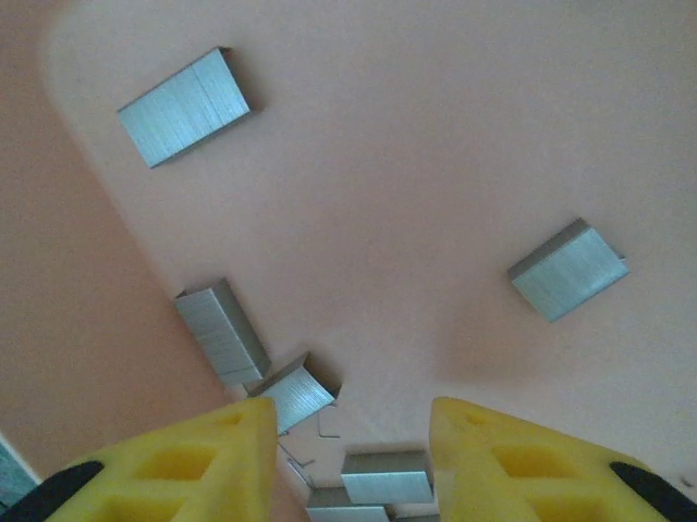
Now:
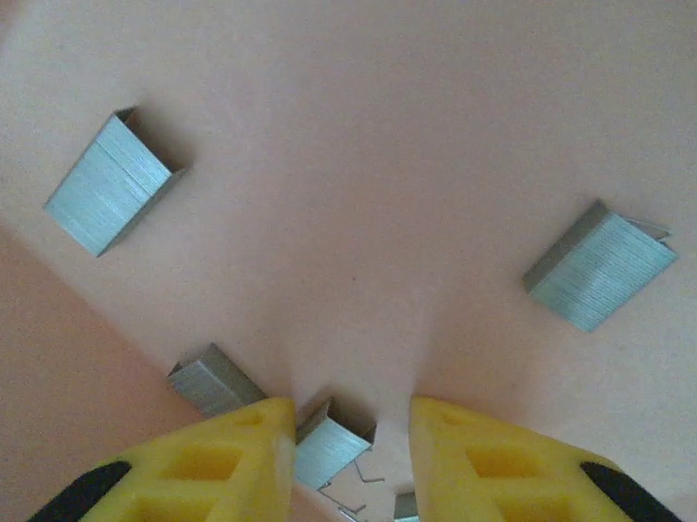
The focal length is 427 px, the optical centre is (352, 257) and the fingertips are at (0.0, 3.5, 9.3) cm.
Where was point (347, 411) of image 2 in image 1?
[324, 364]
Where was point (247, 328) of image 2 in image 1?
[260, 270]
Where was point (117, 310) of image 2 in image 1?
[145, 224]
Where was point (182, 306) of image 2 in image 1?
[208, 234]
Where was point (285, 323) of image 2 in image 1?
[296, 271]
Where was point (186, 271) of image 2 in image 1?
[224, 202]
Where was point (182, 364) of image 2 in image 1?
[190, 291]
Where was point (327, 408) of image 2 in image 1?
[305, 357]
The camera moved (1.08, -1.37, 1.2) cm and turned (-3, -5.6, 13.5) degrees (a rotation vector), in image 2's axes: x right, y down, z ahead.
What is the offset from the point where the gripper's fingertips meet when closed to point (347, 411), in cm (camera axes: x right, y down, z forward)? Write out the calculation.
Same point in image 1: (324, 364)
Lens distortion: small
Corrected for the turn = (324, 364) rotated by (3, 5.6, -13.5) degrees = (388, 339)
Parallax in y = 339 - 411 = -72 px
Pixels from centre = 339 - 257 = 82 px
Depth = (focal length * move down - pixels from centre * move ahead) / parallax = (427 * (-1.37) - 82 * 1.2) / (-72) = (-584.99 - 98.4) / (-72) = -683.39 / (-72) = 9.5 cm
Right of the camera = (x - centre x) * depth / focal length = (347 - 352) * 9.5 / 427 = -0.1 cm
Down from the camera = (y - centre y) * depth / focal length = (411 - 257) * 9.5 / 427 = 3.4 cm
Offset = (right, down, depth) - fingertips = (-0.1, 3.4, 9.5) - (0.0, 3.5, 9.3) = (-0.1, -0.1, 0.2) cm
Between the fingers? yes
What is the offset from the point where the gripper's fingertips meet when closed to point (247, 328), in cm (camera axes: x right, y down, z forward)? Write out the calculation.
Same point in image 1: (260, 270)
Lens distortion: small
Corrected for the turn = (260, 270) rotated by (3, 5.6, -13.5) degrees = (305, 264)
Parallax in y = 264 - 328 = -64 px
Pixels from centre = 264 - 257 = 7 px
Depth = (focal length * move down - pixels from centre * move ahead) / parallax = (427 * (-1.37) - 7 * 1.2) / (-64) = (-584.99 - 8.4) / (-64) = -593.39 / (-64) = 9.3 cm
Right of the camera = (x - centre x) * depth / focal length = (247 - 352) * 9.3 / 427 = -2.3 cm
Down from the camera = (y - centre y) * depth / focal length = (328 - 257) * 9.3 / 427 = 1.5 cm
Offset = (right, down, depth) - fingertips = (-2.3, 1.5, 9.3) - (0.0, 3.5, 9.3) = (-2.3, -2.0, 0.0) cm
Between the fingers? maybe
